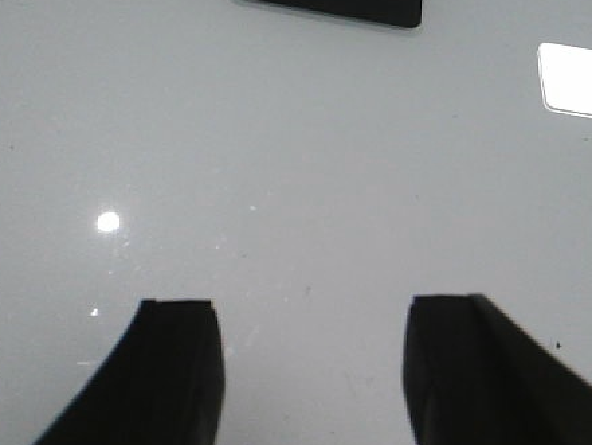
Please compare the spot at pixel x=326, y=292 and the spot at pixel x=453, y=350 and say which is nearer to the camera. the spot at pixel x=453, y=350
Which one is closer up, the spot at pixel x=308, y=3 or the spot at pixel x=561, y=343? the spot at pixel x=561, y=343
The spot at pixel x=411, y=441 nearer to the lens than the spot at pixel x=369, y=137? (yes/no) yes
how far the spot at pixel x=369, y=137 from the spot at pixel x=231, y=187 109 mm
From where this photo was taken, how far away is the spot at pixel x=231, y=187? 434 mm
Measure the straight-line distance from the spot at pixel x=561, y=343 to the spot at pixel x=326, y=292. 142 mm
